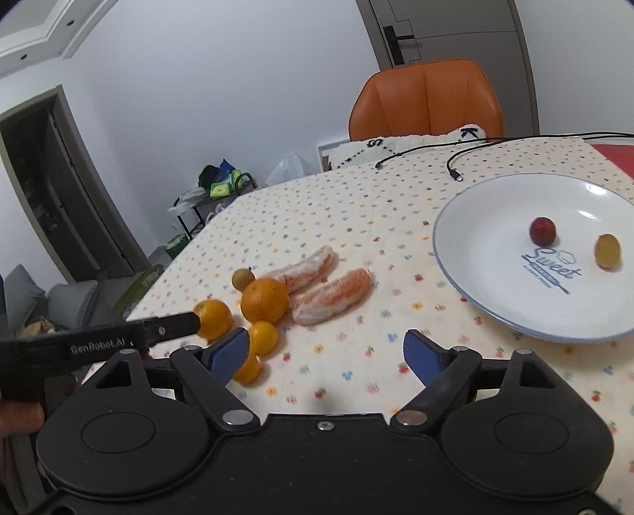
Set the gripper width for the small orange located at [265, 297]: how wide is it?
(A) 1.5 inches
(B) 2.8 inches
(A) 1.5 inches
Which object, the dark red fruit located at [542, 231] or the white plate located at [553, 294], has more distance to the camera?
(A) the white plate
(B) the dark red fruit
(B) the dark red fruit
